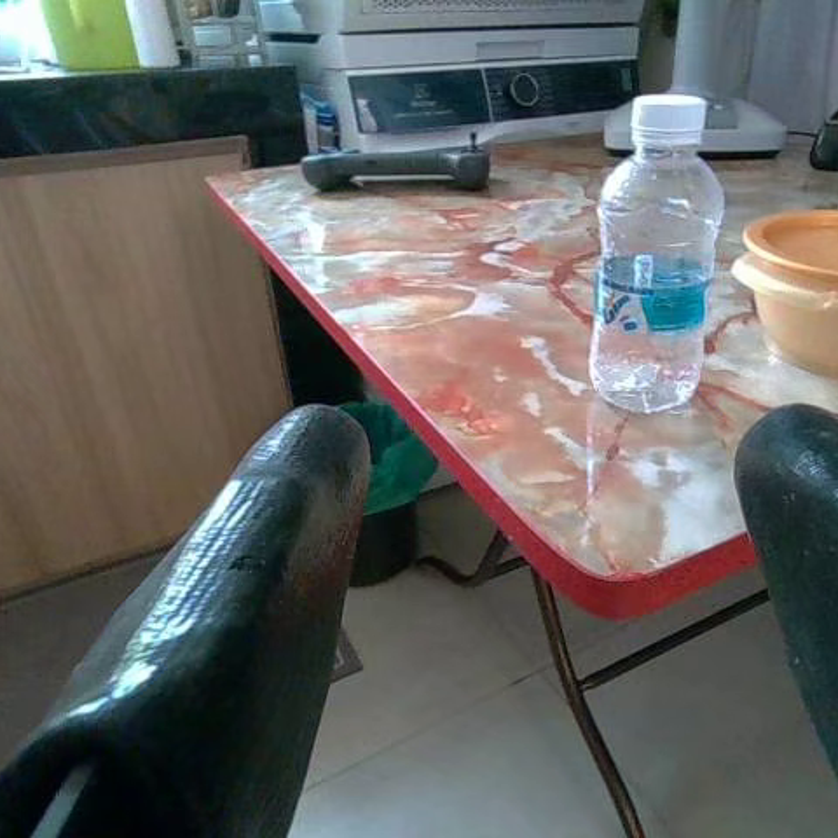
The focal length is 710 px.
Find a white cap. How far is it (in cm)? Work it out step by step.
Location: (667, 117)
Opposite edges: (632, 120), (704, 120)
Size in the image = 704 - 632 = 72 px
Physical size ~ 3.0 cm
Depth = focal length * physical size / size in the image = 710 * 3.0 / 72 = 29.6 cm
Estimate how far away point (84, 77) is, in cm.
96.6
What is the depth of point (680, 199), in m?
0.300
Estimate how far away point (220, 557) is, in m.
0.066
